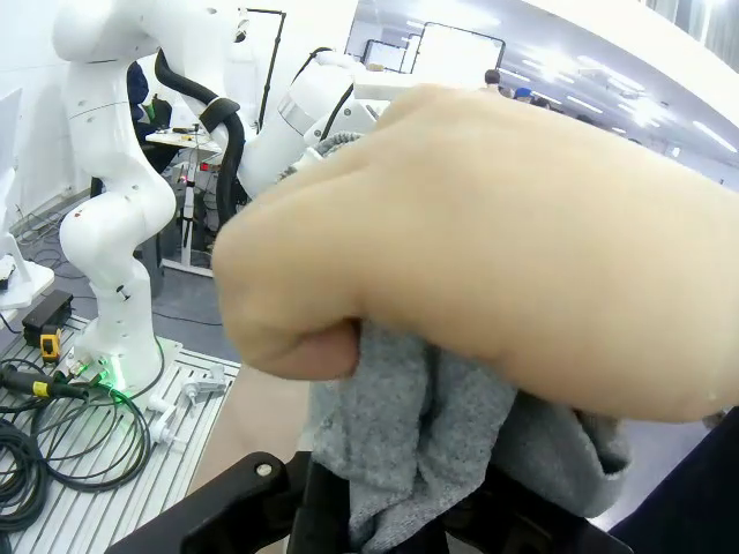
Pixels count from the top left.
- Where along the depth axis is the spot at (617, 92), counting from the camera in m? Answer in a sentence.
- Its depth is about 4.429 m.
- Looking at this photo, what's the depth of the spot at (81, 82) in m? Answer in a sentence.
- The camera is 0.479 m from the spot at (81, 82).
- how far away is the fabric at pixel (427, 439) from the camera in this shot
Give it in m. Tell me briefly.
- Looks like 0.082 m.
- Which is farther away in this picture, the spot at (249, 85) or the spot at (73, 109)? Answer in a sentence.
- The spot at (249, 85) is more distant.
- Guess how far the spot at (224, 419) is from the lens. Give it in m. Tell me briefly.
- 0.575 m, roughly.
